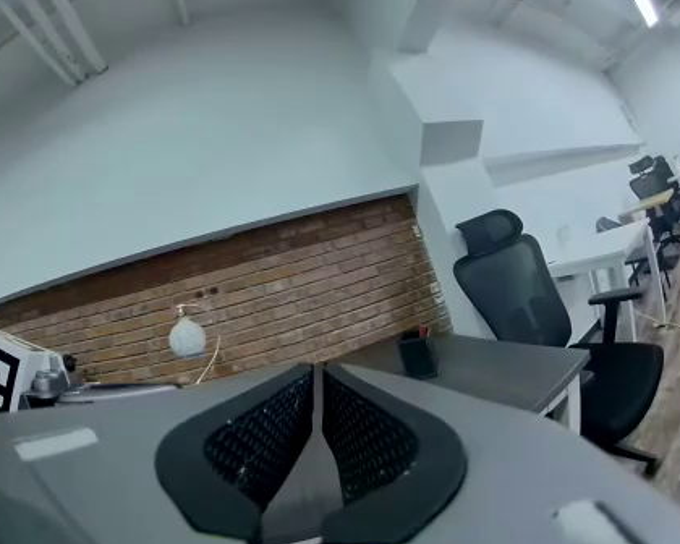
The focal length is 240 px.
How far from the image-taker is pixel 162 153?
0.898 meters

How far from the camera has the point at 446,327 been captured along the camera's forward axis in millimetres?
1213

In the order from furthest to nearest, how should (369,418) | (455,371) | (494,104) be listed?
(494,104), (455,371), (369,418)

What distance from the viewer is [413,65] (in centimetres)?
98.7

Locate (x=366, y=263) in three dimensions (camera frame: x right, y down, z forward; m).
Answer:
(0.129, -0.042, 1.171)

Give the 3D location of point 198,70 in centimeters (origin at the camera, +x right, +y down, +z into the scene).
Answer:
(-79.1, -113.4, 97.7)

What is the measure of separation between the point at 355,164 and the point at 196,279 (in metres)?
0.910

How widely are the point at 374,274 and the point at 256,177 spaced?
0.707 metres

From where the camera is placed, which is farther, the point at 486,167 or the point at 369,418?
the point at 486,167

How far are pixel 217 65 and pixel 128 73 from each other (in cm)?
61.0

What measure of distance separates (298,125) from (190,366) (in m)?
1.240

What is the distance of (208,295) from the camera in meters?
1.005

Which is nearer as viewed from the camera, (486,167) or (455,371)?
(455,371)

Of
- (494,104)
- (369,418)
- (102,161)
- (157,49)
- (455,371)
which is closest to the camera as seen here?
(369,418)

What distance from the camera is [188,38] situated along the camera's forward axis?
987 mm

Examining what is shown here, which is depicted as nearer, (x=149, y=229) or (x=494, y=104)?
(x=149, y=229)

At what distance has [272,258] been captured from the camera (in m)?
1.085

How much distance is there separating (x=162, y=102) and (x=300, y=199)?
96.1 cm

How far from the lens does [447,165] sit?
1114mm

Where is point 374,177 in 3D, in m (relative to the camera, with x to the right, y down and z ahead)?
(0.168, -0.441, 1.090)

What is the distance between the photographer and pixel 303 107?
1067mm

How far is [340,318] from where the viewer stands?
1.114 meters

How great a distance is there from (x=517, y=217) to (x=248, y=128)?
1.323 m
